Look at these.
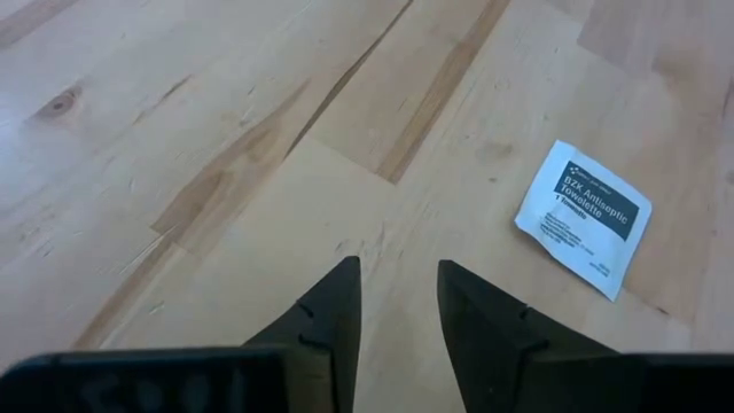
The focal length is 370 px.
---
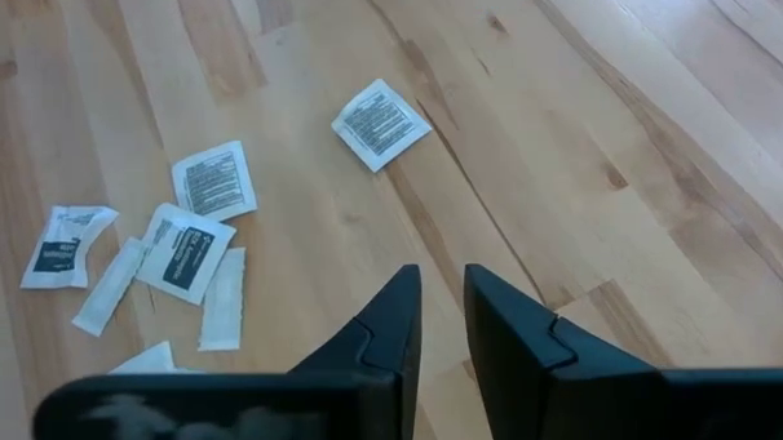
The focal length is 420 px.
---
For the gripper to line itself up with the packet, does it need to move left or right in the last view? left
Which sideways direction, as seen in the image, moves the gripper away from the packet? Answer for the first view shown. left
